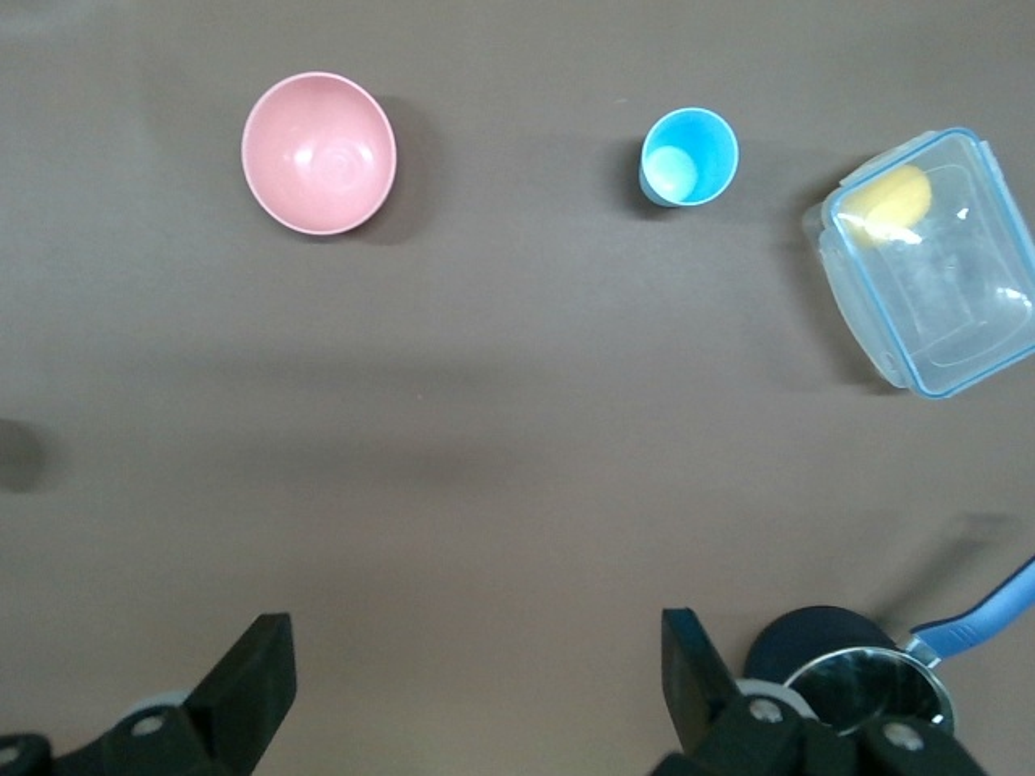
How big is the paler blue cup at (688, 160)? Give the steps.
True span ≈ 8.3 cm
Edges: (688, 107), (688, 206)
Span in the image = 206 - 107 = 99 px
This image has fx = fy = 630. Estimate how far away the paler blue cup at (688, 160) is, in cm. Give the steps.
Distance from the camera = focal length × true span / span in the image = 630 × 8.3 / 99 = 52.8 cm
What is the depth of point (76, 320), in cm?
61.3
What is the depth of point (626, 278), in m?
0.592
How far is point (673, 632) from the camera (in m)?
0.137
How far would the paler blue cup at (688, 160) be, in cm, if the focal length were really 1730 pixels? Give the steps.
Distance from the camera = focal length × true span / span in the image = 1730 × 8.3 / 99 = 145.0 cm
